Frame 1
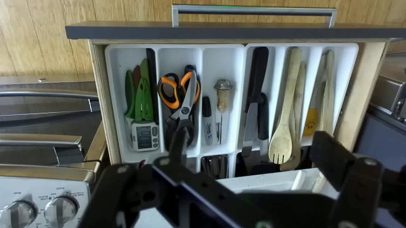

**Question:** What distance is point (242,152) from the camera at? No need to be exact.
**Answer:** 0.62 meters.

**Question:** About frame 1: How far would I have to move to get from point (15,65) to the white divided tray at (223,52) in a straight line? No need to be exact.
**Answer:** 1.13 meters.

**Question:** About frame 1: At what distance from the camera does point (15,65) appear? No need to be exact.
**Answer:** 1.12 meters.

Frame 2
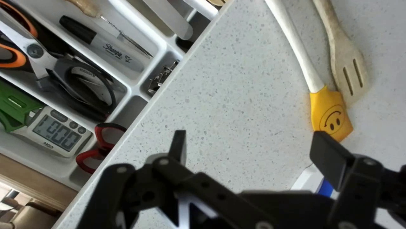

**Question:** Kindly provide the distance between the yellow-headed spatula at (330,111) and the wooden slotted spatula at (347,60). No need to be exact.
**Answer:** 0.08 meters.

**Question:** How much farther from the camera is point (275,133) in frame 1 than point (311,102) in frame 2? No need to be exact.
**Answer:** 0.27 meters.

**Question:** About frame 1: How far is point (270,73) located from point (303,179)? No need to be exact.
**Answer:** 0.26 meters.

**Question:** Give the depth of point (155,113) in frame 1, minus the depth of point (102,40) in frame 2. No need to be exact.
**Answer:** 0.17 meters.

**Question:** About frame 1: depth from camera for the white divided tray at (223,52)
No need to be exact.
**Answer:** 0.52 meters.

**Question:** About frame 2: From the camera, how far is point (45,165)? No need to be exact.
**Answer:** 0.37 meters.

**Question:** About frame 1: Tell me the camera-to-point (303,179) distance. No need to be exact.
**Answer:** 0.54 meters.

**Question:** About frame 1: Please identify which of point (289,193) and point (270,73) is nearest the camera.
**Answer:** Point (289,193).

